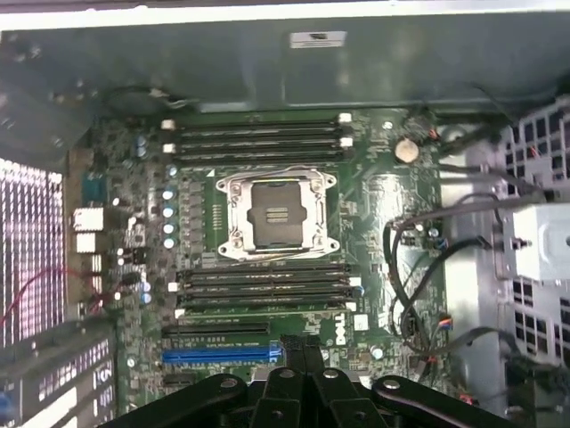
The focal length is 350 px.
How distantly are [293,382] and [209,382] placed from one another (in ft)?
0.078

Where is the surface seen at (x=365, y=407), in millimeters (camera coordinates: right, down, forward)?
(20, 46, 85)

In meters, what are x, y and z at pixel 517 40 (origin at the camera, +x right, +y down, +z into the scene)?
(0.127, -0.097, 0.189)

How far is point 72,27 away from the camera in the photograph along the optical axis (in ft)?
0.520

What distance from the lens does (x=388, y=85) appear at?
0.263 metres

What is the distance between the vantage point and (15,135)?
20.2cm

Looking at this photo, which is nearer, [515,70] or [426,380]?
[515,70]

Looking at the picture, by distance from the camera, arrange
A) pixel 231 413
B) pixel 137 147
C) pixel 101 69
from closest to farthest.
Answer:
pixel 231 413 → pixel 101 69 → pixel 137 147

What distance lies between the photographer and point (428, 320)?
298mm

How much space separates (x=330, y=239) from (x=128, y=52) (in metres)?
0.199

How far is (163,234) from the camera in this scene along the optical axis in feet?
0.990

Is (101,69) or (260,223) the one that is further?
(260,223)

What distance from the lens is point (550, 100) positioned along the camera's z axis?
0.933ft

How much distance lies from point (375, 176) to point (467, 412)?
0.770 feet

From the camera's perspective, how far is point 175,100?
28.2cm

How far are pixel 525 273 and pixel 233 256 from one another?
21.2cm

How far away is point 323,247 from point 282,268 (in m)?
0.039

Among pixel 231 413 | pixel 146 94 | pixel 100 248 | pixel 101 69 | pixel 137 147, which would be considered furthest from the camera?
pixel 137 147

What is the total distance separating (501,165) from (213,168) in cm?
26.0

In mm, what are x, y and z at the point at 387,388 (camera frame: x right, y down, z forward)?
(29, 48, 99)

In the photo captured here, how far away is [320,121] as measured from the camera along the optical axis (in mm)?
302

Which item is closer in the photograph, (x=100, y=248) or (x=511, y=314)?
(x=100, y=248)

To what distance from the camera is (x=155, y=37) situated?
0.571 feet
